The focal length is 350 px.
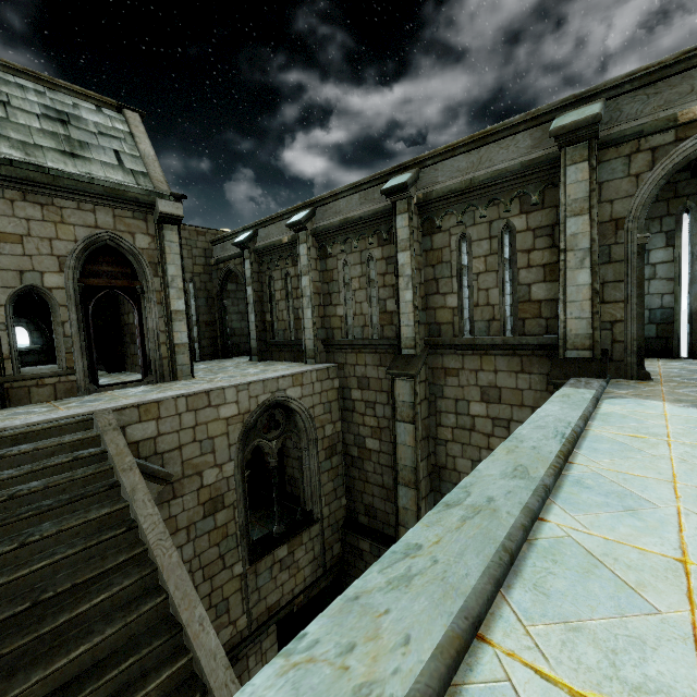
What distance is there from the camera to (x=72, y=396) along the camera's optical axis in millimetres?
7859

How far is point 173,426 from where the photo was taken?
735 cm

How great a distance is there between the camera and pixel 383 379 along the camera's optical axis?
10.0 meters

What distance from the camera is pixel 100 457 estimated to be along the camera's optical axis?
19.3ft

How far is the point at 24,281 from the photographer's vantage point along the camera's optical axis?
726 centimetres

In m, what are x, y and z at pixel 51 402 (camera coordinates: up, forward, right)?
(-1.15, 7.44, -6.33)

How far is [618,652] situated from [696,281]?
9844 millimetres

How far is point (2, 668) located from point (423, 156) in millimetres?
10810

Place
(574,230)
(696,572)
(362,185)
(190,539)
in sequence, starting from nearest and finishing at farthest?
(696,572) → (574,230) → (190,539) → (362,185)

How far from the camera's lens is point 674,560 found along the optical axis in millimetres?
1821

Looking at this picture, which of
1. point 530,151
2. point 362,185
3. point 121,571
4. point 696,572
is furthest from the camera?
point 362,185

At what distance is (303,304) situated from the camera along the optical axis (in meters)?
11.4

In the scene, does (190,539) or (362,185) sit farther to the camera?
(362,185)

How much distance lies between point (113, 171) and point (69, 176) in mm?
1735

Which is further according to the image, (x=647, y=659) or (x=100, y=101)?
(x=100, y=101)

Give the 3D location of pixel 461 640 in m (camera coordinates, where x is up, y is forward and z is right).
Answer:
(-1.15, 1.37, 0.44)

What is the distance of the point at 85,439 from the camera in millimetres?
5961

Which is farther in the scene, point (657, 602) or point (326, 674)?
point (657, 602)

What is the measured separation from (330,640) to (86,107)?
44.5 ft

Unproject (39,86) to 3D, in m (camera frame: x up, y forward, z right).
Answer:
(6.81, 9.06, -8.03)

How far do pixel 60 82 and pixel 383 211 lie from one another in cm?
933

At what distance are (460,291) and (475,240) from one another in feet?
3.93

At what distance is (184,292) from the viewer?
9.73m
